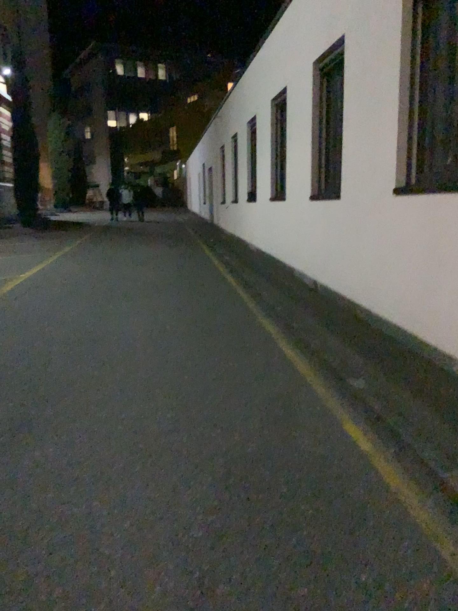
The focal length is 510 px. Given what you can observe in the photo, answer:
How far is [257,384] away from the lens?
3.78 meters

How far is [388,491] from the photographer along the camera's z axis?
2.47 meters

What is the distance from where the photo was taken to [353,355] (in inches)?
171

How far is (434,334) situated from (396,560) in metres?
2.20

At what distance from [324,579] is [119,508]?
93 cm

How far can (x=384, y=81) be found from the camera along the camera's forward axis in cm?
444

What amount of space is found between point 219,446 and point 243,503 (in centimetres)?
54

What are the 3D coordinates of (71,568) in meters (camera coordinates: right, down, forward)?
(-0.59, 1.01, 1.90)

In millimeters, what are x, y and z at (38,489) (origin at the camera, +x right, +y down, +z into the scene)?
(-895, 898, 2395)

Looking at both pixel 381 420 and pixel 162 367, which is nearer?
pixel 381 420

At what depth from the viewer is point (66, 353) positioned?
4.34 m

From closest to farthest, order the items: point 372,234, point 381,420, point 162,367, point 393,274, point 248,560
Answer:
1. point 248,560
2. point 381,420
3. point 162,367
4. point 393,274
5. point 372,234

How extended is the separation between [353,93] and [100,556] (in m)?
4.60

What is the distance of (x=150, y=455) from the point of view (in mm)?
2711

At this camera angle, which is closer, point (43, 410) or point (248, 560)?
point (248, 560)

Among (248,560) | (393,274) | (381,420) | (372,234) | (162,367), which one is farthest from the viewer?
(372,234)

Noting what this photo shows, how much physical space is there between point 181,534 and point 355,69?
14.7 feet

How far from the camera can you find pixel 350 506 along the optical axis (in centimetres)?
234

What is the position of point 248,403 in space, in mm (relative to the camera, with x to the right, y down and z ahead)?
(136, 706, 3430)

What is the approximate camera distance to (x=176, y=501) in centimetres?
232

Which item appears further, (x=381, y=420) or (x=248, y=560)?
(x=381, y=420)

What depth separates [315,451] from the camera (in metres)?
2.83

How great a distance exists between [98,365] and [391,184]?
2.98 m
